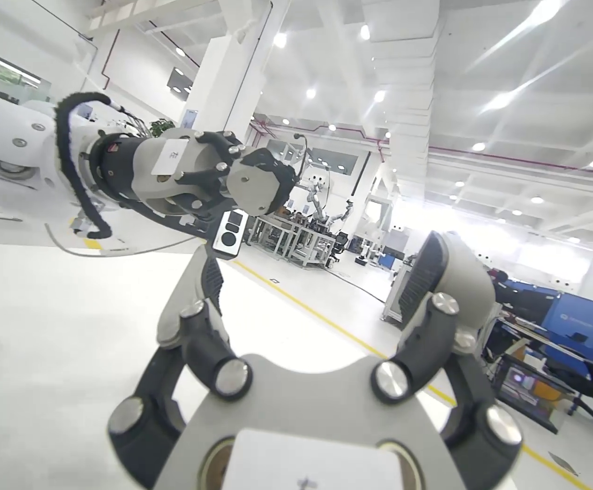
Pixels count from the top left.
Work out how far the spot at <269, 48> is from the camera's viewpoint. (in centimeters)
431.7 centimeters
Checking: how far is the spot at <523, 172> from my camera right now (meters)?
4.670 meters
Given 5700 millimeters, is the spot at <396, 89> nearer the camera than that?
yes
